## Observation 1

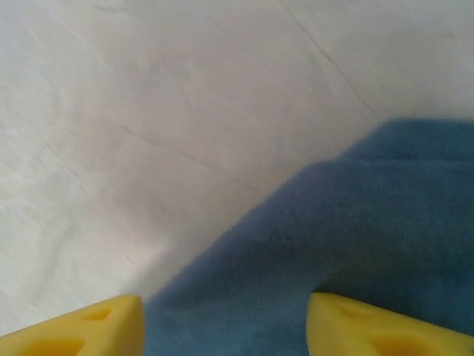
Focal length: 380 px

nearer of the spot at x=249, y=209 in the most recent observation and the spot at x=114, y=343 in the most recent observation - the spot at x=114, y=343 in the most recent observation
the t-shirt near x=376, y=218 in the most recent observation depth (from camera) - 0.083 meters
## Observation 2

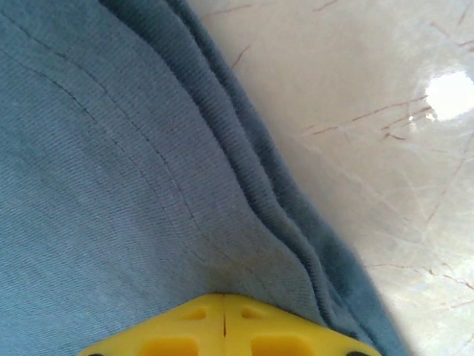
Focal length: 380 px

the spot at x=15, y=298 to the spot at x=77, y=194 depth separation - 0.020 meters
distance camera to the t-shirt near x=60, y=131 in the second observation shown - 0.066 meters
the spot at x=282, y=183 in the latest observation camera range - 0.072 meters
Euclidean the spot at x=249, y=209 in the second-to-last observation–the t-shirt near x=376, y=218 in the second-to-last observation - 0.031 meters
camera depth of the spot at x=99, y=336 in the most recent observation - 0.101 meters
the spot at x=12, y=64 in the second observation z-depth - 0.060 meters
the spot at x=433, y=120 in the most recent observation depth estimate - 0.066 meters
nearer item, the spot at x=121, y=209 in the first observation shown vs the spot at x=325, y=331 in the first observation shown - the spot at x=325, y=331 in the first observation shown
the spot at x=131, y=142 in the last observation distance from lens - 0.066 meters
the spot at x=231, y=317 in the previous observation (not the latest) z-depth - 0.100 meters
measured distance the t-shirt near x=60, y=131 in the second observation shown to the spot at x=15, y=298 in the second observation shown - 0.056 meters
